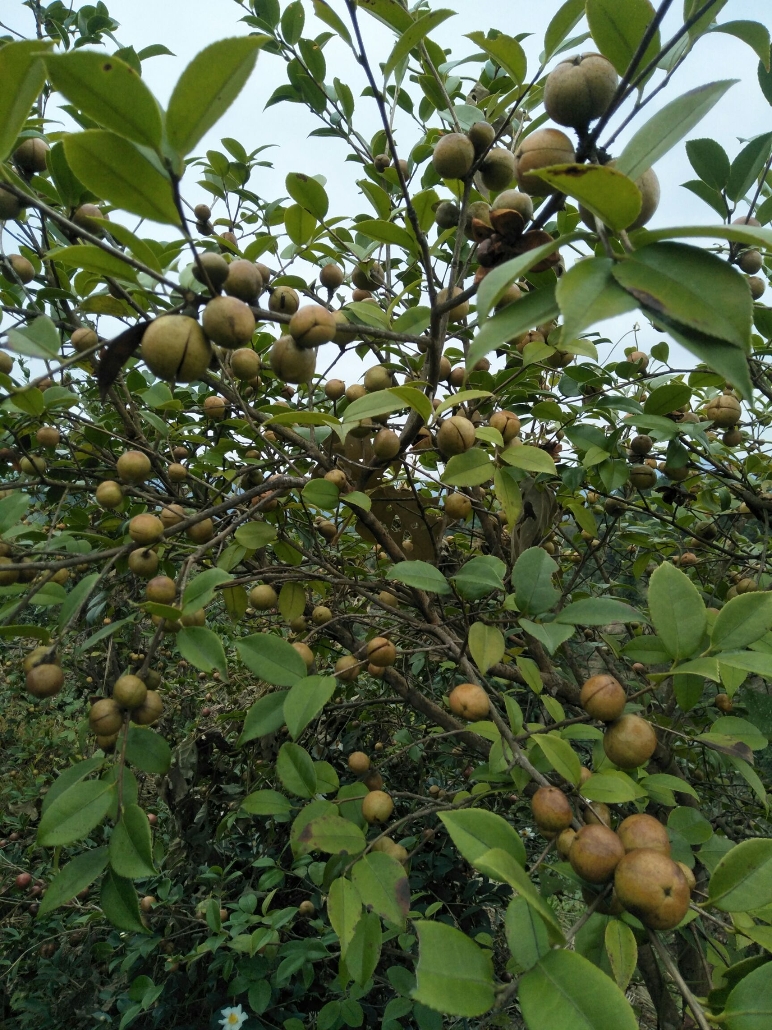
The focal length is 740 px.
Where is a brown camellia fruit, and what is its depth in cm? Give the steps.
Position in the image: (652, 888)
Endpoints: (627, 853), (677, 924)
Size in pixels = √((677 - 627)² + (924 - 853)²) = 87 px
True size ≈ 3.7 cm
Distance = focal length · true size / size in pixels = 740 · 3.7 / 87 = 31.5 cm
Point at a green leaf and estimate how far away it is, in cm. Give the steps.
Position in the image: (209, 89)
Endpoints: (170, 144), (247, 36)
Size in pixels = √((247 - 170)² + (144 - 36)²) = 133 px
True size ≈ 5.2 cm
Distance = focal length · true size / size in pixels = 740 · 5.2 / 133 = 28.9 cm
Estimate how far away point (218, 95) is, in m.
0.294
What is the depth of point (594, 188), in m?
0.258
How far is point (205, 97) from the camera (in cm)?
29.3
